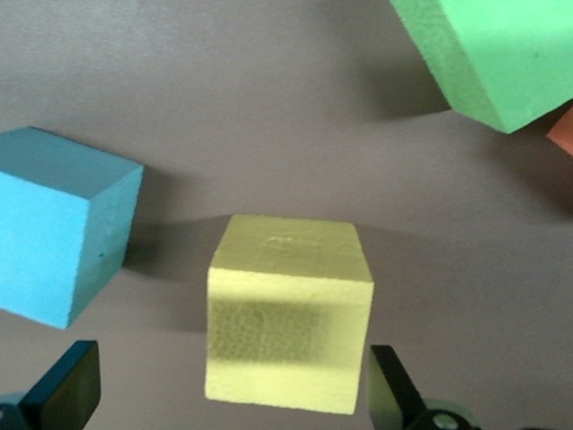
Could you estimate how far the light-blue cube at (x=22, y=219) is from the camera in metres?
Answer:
0.166 m
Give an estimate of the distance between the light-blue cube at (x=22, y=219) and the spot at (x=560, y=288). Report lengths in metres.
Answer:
0.244 m
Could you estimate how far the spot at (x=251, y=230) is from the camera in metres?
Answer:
0.203 m
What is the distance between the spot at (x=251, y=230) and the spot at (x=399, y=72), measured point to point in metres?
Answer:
0.094 m
